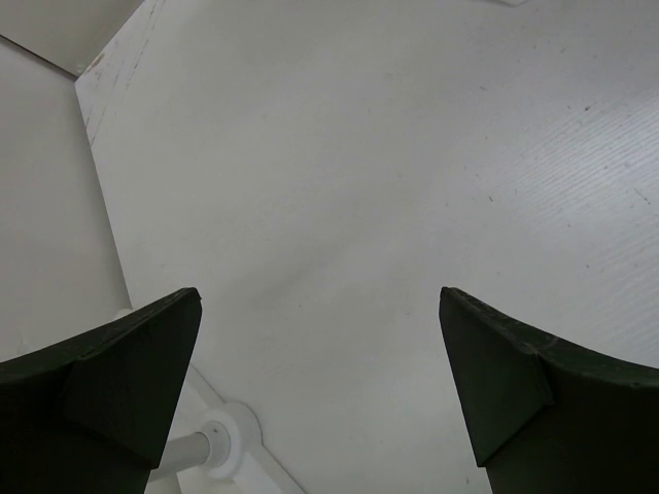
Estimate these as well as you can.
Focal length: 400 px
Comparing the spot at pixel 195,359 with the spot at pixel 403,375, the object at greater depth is the spot at pixel 195,359.
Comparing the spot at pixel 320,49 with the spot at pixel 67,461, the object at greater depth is the spot at pixel 320,49.
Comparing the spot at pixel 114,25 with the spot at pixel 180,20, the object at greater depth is the spot at pixel 114,25.
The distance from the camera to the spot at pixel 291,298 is 14.0 in.
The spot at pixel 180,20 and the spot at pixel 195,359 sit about 16.2 in from each other.
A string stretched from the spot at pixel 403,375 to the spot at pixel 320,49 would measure 12.0 in.
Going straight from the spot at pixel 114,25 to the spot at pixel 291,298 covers 20.2 in.
